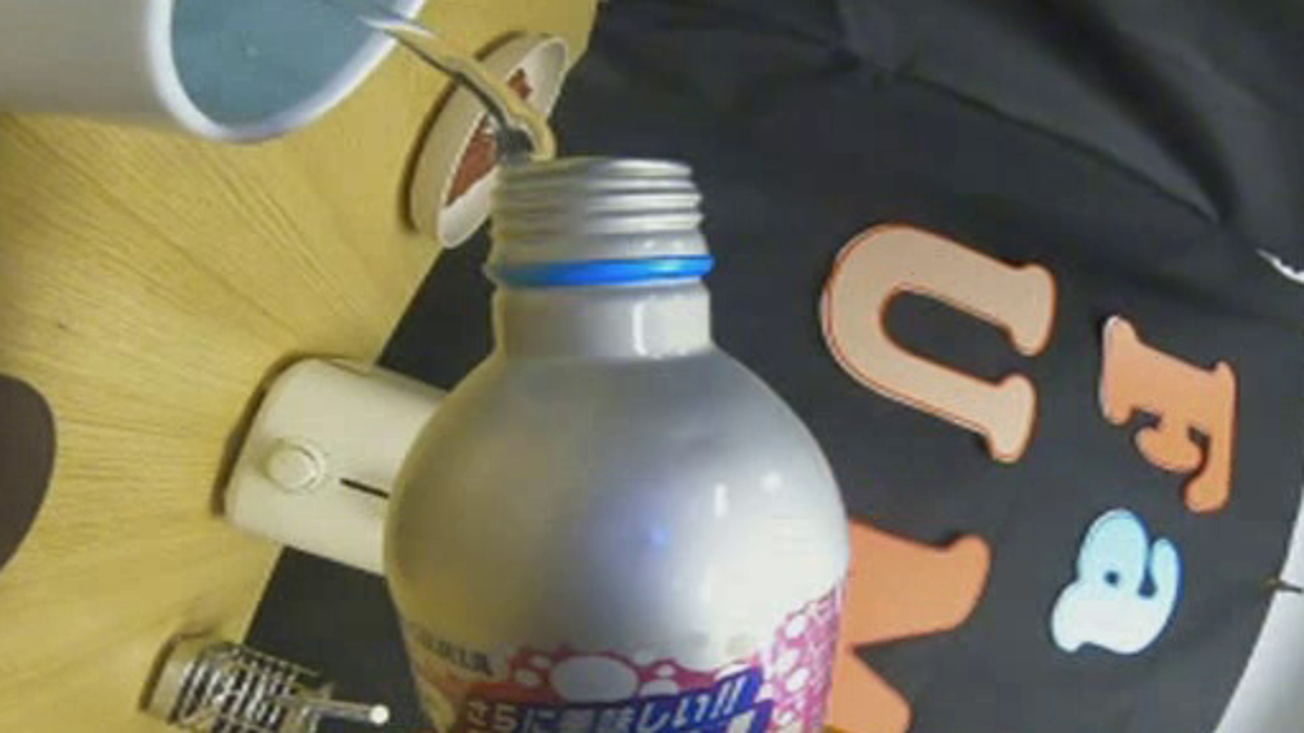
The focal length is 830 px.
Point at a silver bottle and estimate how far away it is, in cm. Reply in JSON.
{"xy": [617, 523], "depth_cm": 9.3}
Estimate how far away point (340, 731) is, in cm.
72.7
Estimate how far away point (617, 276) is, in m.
0.097
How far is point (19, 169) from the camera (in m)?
0.168
